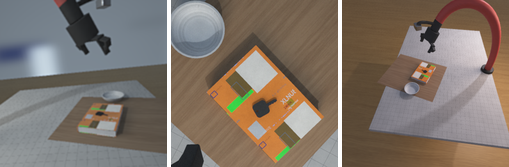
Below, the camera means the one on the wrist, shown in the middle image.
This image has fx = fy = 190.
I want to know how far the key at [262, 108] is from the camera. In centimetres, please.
32.8 centimetres
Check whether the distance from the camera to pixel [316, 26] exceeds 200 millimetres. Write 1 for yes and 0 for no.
1
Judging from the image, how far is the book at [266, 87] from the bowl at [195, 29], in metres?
0.165 metres
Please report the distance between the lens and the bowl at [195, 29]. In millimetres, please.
348 millimetres
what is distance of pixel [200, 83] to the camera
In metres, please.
0.353 metres
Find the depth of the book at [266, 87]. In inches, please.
13.0 inches
